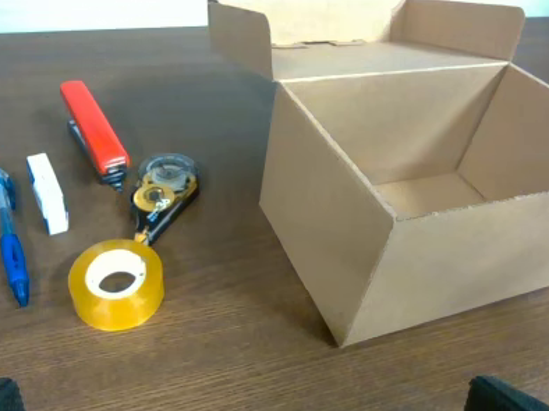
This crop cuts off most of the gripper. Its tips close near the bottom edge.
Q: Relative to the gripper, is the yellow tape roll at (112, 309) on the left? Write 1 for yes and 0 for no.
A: 1
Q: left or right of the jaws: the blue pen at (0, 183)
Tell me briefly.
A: Looks like left.
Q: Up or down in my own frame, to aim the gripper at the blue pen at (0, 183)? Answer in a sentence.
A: It's down in the gripper's frame.
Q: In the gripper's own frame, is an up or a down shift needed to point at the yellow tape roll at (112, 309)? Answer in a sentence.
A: Shift down.
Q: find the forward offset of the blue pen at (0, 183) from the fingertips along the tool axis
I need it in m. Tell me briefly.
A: About 0.236 meters.
